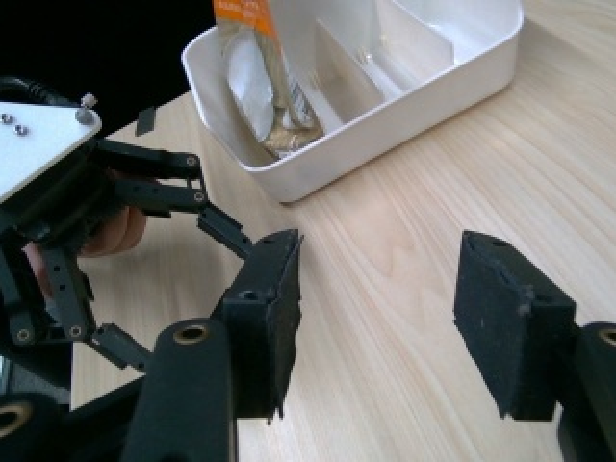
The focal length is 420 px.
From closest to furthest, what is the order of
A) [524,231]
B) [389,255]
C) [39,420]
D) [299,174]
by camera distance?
[39,420] → [524,231] → [389,255] → [299,174]

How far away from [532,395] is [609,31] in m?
0.359

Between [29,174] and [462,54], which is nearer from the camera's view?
[29,174]

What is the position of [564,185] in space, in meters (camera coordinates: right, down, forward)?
(0.161, -0.028, 0.251)

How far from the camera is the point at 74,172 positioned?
22.8cm

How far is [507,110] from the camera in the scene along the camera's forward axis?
0.995ft

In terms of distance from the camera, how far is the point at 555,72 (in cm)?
30.6

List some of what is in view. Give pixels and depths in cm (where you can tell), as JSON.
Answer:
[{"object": "bin", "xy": [432, 74]}, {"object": "bag", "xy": [253, 77], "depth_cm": 32.2}]

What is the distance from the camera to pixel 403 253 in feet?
0.883

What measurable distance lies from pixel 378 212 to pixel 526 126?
12.3cm

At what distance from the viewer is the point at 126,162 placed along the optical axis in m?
0.245

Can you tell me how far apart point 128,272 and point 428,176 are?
256 mm

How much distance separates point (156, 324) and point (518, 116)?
30.7 centimetres

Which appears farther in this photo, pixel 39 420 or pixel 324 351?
pixel 324 351

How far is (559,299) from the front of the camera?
69 millimetres

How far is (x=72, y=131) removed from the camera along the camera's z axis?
7.48 inches

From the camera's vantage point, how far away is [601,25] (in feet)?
1.037

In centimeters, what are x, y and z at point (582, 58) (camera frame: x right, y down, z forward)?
(21.1, -13.2, 30.4)
